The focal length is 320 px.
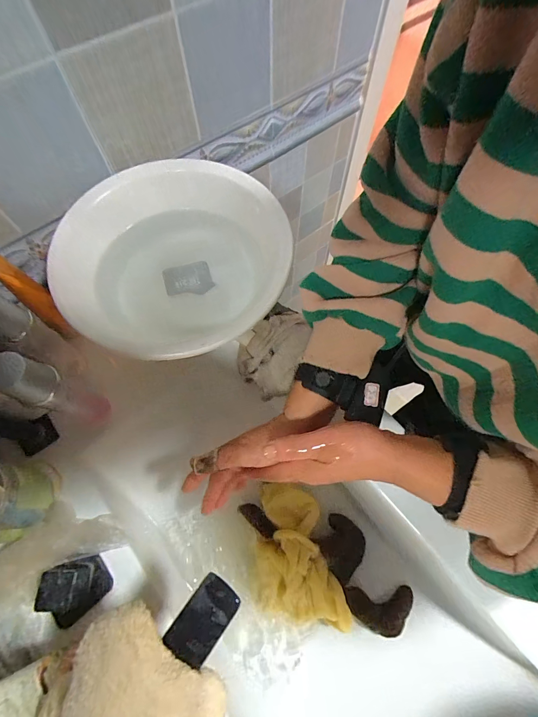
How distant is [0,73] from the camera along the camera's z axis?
1.005 feet

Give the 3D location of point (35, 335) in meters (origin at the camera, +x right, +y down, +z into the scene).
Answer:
(-0.258, -0.025, 0.349)

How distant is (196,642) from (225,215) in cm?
48.2

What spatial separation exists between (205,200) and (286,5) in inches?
11.68

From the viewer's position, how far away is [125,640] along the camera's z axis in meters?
0.225

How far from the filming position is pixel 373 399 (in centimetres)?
31.5

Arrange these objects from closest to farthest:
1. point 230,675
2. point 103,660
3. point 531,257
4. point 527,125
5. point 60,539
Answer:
point 527,125 < point 531,257 < point 103,660 < point 60,539 < point 230,675

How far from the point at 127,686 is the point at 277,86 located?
801 mm

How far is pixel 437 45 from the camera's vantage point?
7.02 inches

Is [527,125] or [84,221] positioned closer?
[527,125]

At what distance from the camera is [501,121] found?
0.152m

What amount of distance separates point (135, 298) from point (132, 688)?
1.230 ft

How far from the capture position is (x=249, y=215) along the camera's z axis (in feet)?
1.458

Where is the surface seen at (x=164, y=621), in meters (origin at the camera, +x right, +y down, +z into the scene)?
(-0.114, 0.284, 0.341)

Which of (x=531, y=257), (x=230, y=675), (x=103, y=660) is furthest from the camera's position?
(x=230, y=675)

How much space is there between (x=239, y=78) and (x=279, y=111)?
0.117 m

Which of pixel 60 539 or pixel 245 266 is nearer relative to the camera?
pixel 60 539

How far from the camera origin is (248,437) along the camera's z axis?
0.323 m

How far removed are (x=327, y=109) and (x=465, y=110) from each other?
60.8 cm

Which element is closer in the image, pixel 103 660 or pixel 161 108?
pixel 103 660

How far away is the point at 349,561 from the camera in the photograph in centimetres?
43.4

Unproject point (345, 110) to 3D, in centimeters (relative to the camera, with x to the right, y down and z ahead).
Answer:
(16.7, -53.9, 68.5)

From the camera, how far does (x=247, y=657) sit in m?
0.399
